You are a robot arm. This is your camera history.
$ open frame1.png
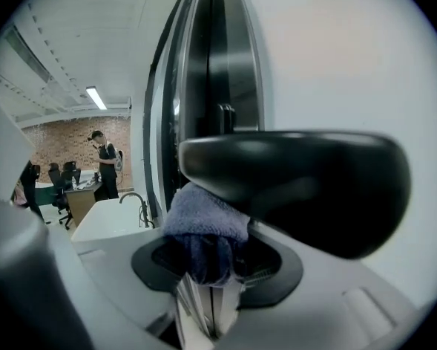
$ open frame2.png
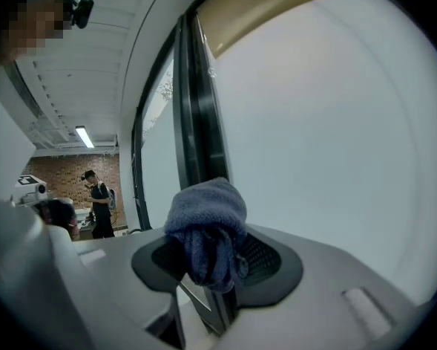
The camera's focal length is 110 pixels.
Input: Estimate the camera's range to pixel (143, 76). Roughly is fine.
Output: roughly 99 cm
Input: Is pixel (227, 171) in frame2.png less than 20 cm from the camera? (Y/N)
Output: N
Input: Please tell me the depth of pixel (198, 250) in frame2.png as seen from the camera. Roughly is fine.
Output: roughly 7 cm
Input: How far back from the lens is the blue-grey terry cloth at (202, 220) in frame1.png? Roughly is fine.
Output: roughly 8 cm
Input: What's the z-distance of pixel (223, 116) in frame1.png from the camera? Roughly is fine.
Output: roughly 10 cm
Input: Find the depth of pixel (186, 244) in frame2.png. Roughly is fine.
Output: roughly 8 cm
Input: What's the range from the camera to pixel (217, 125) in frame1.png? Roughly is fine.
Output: roughly 11 cm
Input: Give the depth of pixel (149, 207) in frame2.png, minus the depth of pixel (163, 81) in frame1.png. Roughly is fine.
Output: 119 cm
